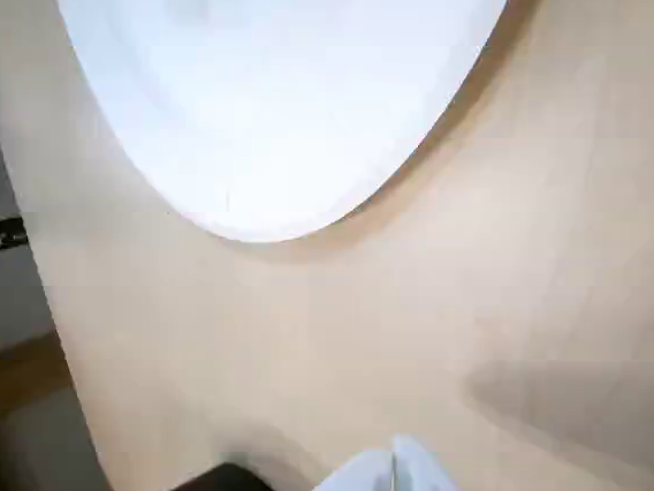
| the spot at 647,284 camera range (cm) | 8 |
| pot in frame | no |
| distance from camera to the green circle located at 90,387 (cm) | not found |
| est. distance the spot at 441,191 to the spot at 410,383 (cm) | 5 |
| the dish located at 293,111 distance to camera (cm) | 11 |
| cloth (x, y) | not in view |
